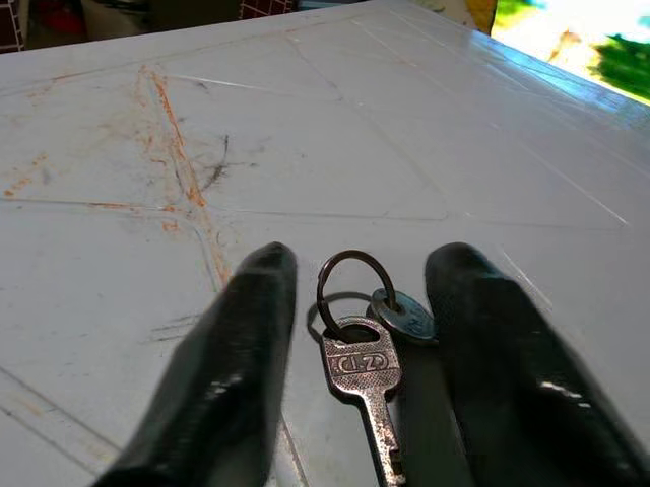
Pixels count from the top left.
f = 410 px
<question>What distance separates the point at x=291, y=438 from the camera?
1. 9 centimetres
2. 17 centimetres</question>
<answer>1</answer>
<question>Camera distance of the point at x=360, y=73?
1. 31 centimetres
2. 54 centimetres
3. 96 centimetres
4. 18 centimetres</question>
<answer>1</answer>
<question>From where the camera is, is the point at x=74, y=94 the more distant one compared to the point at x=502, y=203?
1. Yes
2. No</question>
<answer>2</answer>
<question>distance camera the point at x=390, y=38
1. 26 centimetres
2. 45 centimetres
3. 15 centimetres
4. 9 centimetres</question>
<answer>2</answer>
